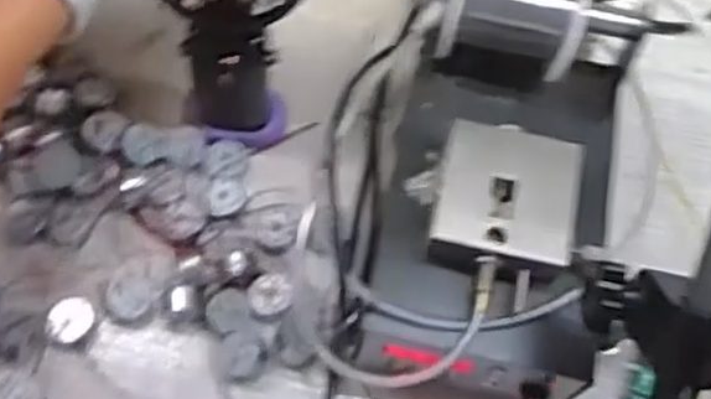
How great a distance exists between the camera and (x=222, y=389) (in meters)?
0.458

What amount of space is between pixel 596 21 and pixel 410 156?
0.113m

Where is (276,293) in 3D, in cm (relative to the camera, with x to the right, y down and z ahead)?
(-4.3, 5.0, 47.1)

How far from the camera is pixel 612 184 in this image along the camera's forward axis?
1.513ft

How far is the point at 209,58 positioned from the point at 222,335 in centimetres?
14.6

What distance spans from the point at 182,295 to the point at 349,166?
4.81 inches

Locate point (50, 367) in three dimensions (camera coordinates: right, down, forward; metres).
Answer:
(-0.157, 0.086, 0.449)

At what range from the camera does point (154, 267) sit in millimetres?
486

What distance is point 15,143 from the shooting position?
49.3 centimetres

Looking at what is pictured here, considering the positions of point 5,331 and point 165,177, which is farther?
point 165,177

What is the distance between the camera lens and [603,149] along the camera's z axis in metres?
0.469

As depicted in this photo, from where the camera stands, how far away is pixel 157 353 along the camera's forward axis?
1.520ft

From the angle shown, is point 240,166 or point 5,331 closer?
point 5,331

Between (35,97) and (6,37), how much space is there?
0.126m

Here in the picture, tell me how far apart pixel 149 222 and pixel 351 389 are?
0.480ft

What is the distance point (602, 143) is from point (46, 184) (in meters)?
0.305

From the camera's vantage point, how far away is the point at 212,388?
1.501ft

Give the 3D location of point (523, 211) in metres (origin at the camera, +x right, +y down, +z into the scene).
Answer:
(0.079, 0.005, 0.418)

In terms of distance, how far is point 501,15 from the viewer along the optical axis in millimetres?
431

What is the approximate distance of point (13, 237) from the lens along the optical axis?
1.548 feet
